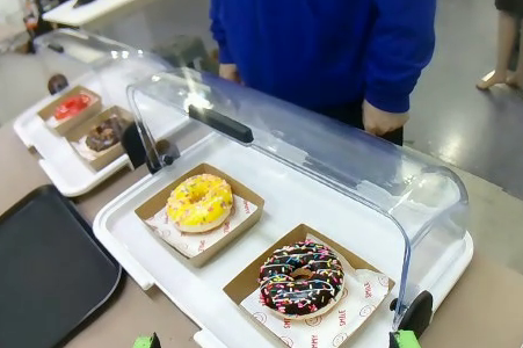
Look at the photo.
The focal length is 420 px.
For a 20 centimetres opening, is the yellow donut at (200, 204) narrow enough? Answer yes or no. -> Yes
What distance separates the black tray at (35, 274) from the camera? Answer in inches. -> 21.1 inches
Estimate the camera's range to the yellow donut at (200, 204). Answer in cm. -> 54.6 centimetres
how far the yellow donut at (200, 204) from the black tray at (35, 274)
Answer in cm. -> 28.5 centimetres
